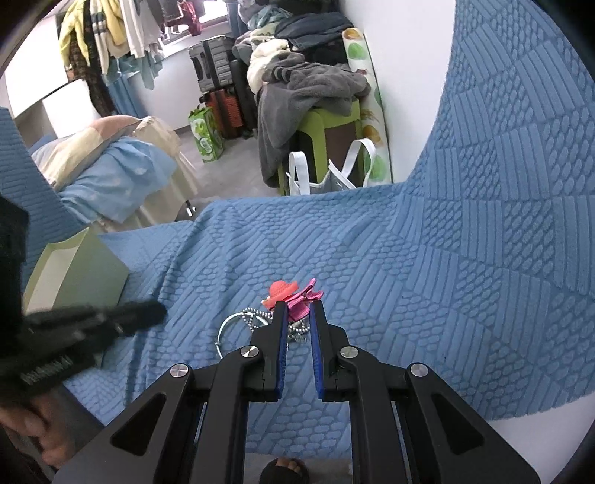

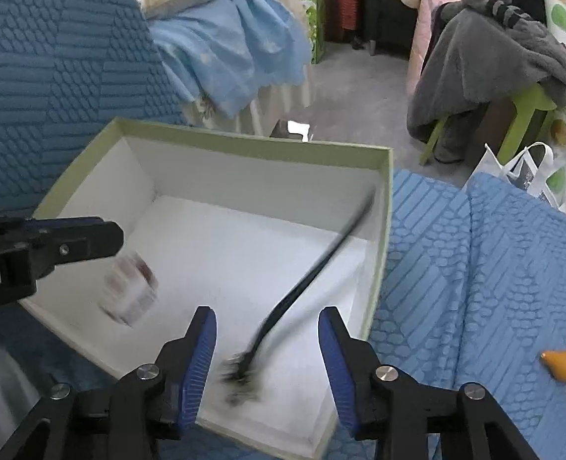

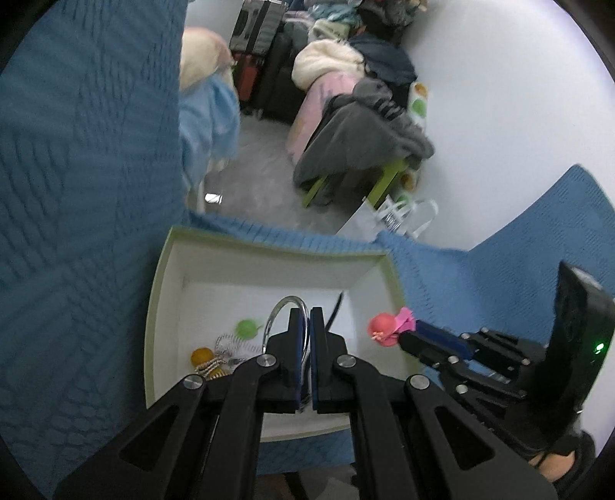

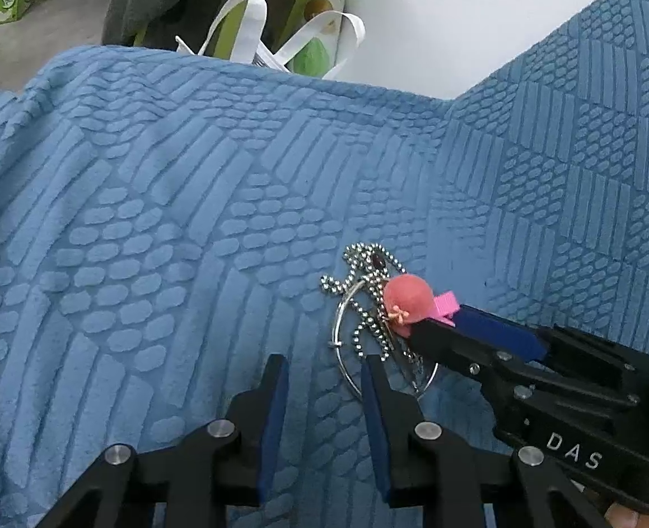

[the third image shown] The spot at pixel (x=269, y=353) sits 8.6 cm from the camera.
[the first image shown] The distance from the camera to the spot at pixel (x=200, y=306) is 25.7 cm.
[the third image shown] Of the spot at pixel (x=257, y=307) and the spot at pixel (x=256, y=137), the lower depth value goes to the spot at pixel (x=257, y=307).
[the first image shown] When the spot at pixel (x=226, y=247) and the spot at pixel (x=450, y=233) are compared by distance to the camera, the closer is the spot at pixel (x=450, y=233).
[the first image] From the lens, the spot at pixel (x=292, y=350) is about 21.7 cm away.
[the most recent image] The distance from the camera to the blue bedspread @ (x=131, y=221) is 12.6 cm.
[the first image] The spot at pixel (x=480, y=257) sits 17.3 cm from the camera.
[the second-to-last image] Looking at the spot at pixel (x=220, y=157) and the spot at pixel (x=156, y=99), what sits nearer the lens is the spot at pixel (x=156, y=99).
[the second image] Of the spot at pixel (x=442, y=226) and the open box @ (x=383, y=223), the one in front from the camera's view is the open box @ (x=383, y=223).
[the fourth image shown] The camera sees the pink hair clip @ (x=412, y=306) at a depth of 15.7 cm.
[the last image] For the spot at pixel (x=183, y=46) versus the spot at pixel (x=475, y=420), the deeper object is the spot at pixel (x=183, y=46).
